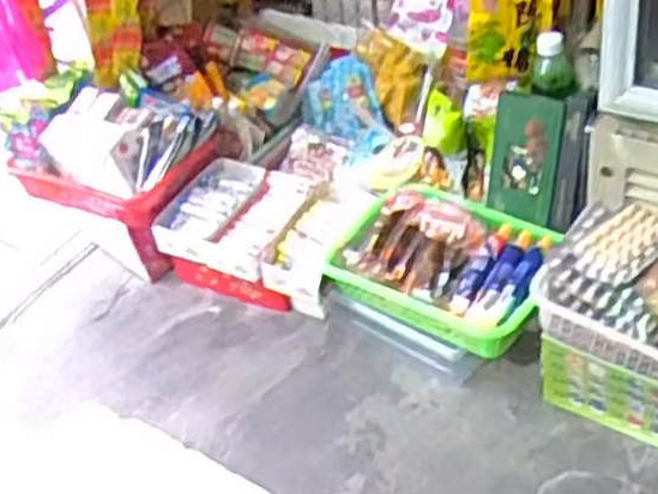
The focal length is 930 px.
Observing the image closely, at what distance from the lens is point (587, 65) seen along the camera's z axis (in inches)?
44.26

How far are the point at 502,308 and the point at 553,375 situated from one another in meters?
0.099

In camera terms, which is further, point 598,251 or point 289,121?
point 289,121

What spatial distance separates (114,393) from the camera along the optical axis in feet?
3.786

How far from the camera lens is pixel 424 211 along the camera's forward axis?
3.804 feet

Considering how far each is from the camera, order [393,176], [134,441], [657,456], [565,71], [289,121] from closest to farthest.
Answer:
1. [134,441]
2. [657,456]
3. [565,71]
4. [393,176]
5. [289,121]

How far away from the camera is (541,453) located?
3.404 ft

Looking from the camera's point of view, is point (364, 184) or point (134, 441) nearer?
point (134, 441)

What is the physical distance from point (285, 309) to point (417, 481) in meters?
0.333

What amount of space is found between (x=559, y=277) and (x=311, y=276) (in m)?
0.308

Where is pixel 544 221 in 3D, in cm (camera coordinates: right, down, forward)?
(26.8, -3.2, 114.5)

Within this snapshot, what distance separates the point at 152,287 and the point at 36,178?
0.717 ft

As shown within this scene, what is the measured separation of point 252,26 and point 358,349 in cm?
56.0

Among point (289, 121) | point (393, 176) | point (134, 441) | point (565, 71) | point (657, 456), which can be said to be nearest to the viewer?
point (134, 441)

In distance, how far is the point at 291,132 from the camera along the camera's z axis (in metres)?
1.379

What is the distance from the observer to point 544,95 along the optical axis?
1092 mm

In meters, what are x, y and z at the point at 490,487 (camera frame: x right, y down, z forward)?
(0.178, 0.264, 1.015)

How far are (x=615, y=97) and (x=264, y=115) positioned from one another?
551 mm

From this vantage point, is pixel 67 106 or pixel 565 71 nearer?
pixel 565 71

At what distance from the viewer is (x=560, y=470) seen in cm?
101.7

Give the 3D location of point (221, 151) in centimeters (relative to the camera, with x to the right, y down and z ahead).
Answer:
(-15.1, -13.4, 131.0)

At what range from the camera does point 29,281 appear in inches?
61.67

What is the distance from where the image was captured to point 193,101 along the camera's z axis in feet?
4.313
